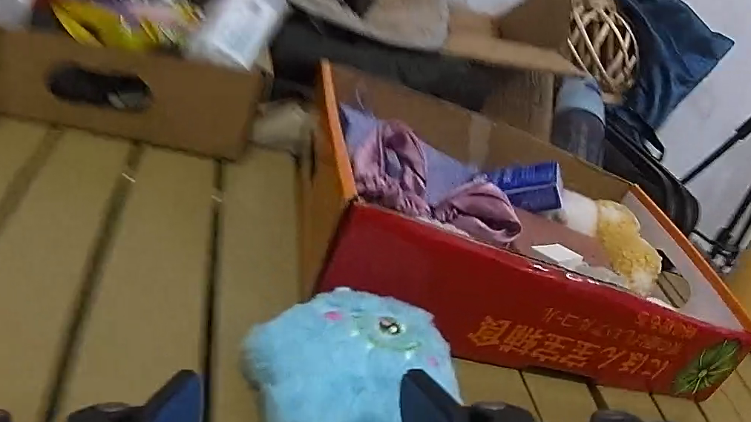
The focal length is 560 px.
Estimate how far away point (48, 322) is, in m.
0.217
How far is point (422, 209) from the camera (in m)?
0.329
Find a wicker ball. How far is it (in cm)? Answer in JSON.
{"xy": [601, 43], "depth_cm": 78.5}
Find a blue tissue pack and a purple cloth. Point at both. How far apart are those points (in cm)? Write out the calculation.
Blue tissue pack: pixel (530, 188), depth ≈ 38.0 cm
Purple cloth: pixel (390, 157), depth ≈ 34.6 cm
Gap in the image plane ≈ 11.1 cm
Depth gap = 38.0 − 34.6 = 3.4 cm
Straight-line distance = √(gap in the image plane² + depth gap²) = √(11.1² + 3.4²) = 11.6 cm
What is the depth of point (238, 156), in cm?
38.7
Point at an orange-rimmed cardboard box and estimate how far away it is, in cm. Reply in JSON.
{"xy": [502, 308], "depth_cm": 26.1}
